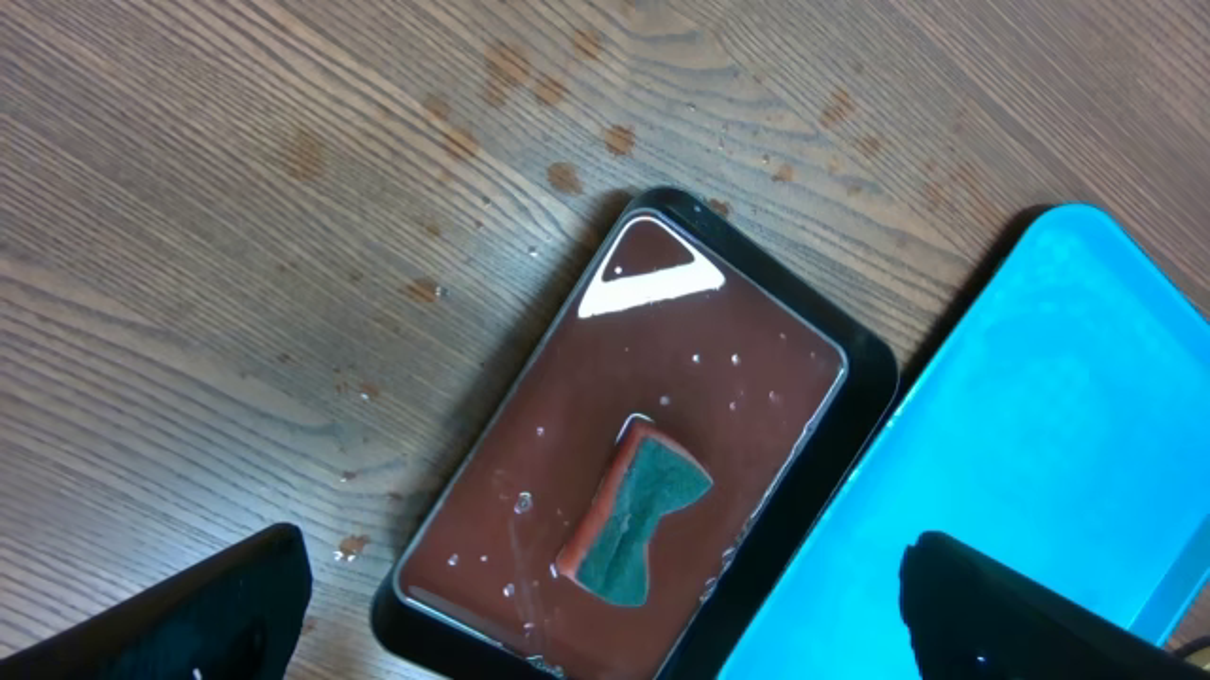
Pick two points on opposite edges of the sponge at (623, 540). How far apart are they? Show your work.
Real span ≈ 9.7 cm
Edge pixels: (594, 594), (676, 444)
Span in pixels = sqrt((676 - 594)^2 + (594 - 444)^2) = 171 px
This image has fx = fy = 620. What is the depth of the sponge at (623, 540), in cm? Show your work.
Distance from the camera = focal length * real span / span in pixels = 620 * 9.7 / 171 = 35.2 cm
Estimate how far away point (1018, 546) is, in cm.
42.5
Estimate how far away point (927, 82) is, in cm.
37.3
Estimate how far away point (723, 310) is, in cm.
35.5
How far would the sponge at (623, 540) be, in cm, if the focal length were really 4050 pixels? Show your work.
Distance from the camera = focal length * real span / span in pixels = 4050 * 9.7 / 171 = 229.7 cm
